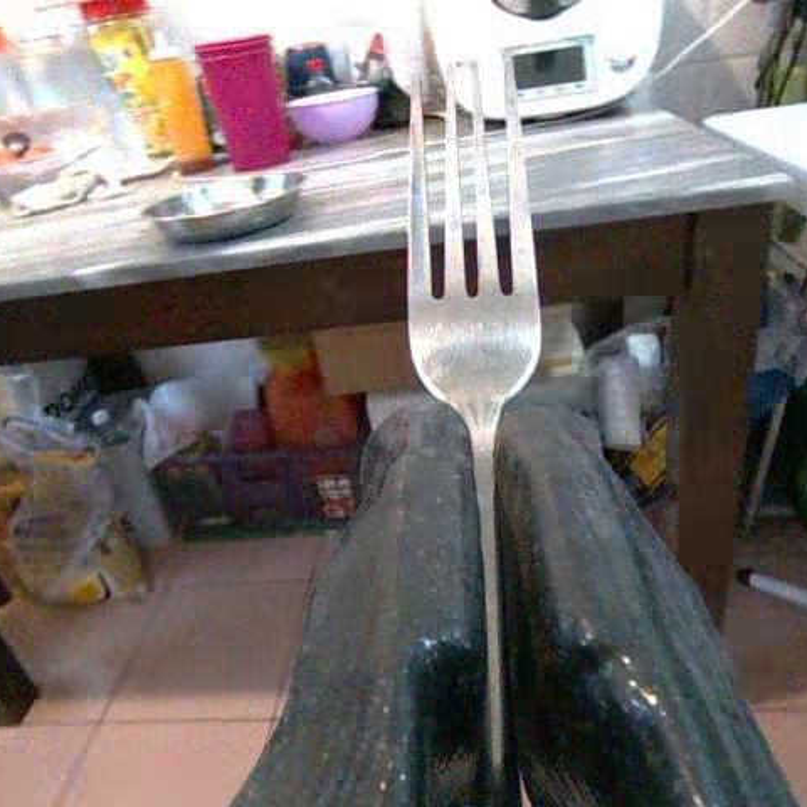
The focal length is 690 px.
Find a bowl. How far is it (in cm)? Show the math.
Pixel: (337, 116)
Opposite edges: (297, 125), (377, 108)
Span in the image = √((377 − 297)² + (125 − 108)²) = 82 px
Real span ≈ 11.8 cm
Distance = focal length × real span / span in the image = 690 × 11.8 / 82 = 99.3 cm
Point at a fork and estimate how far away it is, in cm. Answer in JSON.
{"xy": [474, 345], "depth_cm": 11.5}
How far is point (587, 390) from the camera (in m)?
1.091
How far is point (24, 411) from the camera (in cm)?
122.0
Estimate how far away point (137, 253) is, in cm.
62.1
